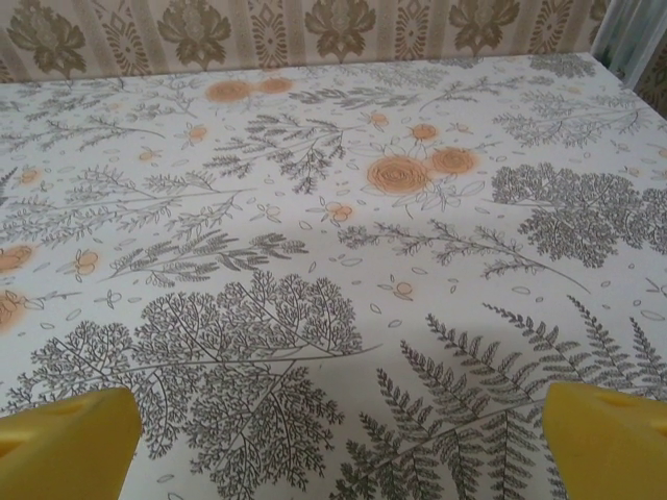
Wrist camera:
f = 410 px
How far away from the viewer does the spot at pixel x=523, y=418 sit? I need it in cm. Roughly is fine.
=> 16 cm
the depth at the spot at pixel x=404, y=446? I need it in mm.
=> 158 mm
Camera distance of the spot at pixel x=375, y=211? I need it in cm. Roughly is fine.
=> 25 cm
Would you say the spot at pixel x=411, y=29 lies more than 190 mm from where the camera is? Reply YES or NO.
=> YES
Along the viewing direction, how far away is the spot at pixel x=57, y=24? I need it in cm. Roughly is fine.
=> 38 cm
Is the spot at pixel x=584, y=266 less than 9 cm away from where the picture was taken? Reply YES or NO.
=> NO
